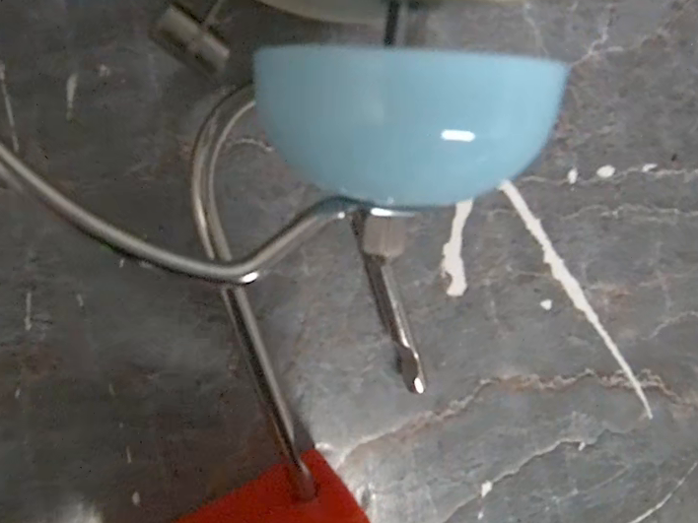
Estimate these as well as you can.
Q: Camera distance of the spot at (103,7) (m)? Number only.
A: 0.086
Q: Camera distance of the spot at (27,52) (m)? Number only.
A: 0.083
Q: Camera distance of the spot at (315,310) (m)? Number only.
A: 0.113
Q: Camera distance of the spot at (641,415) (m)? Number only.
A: 0.151
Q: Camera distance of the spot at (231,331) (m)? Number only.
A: 0.107
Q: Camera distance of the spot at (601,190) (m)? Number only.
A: 0.133
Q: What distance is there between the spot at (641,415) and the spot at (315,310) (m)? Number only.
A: 0.077
